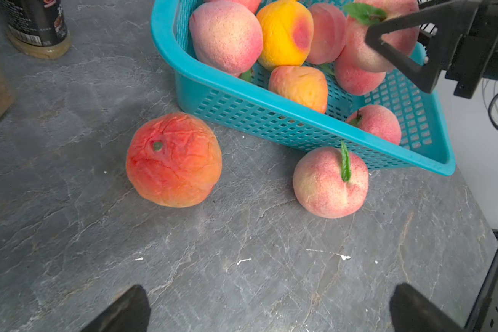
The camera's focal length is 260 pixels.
(1) Find the gripper displacement, left-right and up-down in the camera view, that aligns it with the pink peach at (358,50). Roughly is fine.
Solution: right 95 mm, then up 54 mm
(2) Looking at this frame, should the TCP go left to align with the green stem at (346,165)? (Y/N)
Solution: N
(3) Along the approach vector, what's the offset from the TCP to the pink peach at (358,50)? Roughly is fine.
Solution: approximately 223 mm
(4) Robot self-check: advance 400 mm in gripper direction; still short of the green stem at (346,165)? (Y/N)
Solution: N
